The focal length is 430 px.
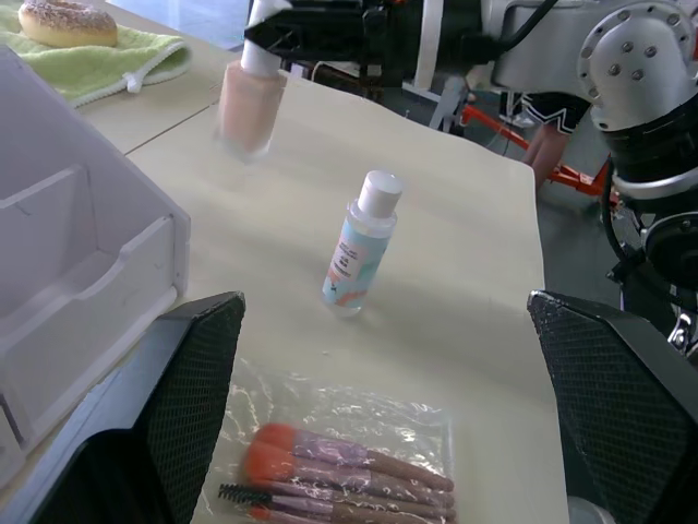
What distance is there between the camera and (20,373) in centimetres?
16.6

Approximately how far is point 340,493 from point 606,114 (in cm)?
26.1

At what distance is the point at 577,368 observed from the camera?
0.263 ft

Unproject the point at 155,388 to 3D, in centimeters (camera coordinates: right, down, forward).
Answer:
(-2.8, 1.8, 6.2)

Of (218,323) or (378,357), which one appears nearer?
(218,323)

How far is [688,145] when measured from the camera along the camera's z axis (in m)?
0.245

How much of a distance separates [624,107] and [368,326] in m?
0.207

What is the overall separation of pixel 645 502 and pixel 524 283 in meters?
0.344

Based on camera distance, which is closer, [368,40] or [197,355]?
[197,355]

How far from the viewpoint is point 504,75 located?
0.849 ft

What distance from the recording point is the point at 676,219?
26.7 cm

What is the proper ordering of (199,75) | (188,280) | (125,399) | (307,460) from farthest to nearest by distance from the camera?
(199,75) → (188,280) → (307,460) → (125,399)

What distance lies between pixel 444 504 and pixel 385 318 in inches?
5.05

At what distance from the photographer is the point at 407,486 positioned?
221mm

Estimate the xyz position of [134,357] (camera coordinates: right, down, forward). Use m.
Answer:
(-0.034, 0.015, 0.068)

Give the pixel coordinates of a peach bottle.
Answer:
(248, 103)

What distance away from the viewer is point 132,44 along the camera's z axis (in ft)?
1.624

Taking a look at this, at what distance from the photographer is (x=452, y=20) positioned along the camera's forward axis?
239 millimetres
